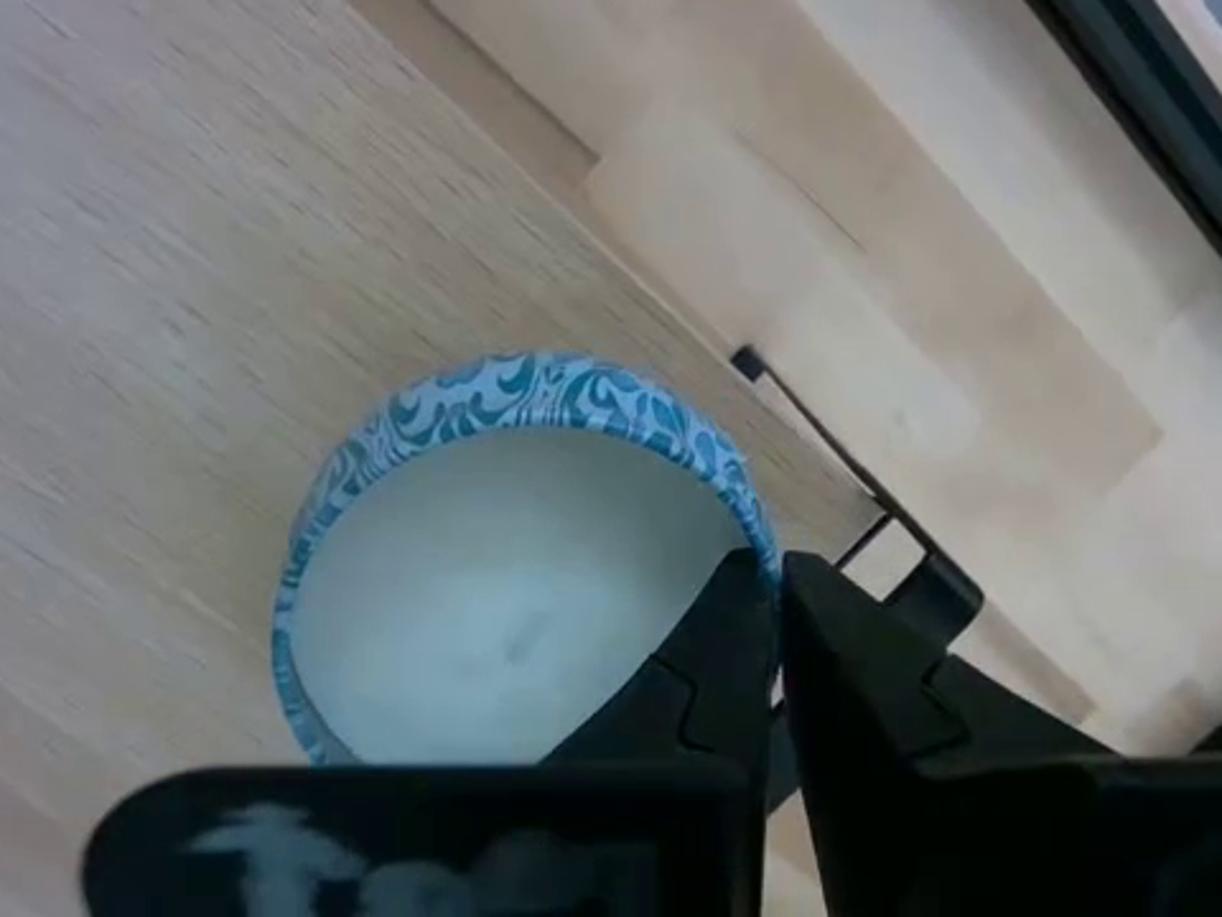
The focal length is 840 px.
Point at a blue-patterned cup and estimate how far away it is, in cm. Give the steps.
Location: (530, 508)
Edges: (286, 712), (692, 408)
Span in the image = √((692 - 286)² + (712 - 408)²) = 507 px
Physical span ≈ 7.0 cm
Depth = focal length · physical span / span in the image = 840 · 7.0 / 507 = 11.6 cm
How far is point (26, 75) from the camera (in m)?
0.109
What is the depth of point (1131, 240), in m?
0.278
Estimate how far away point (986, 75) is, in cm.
26.0
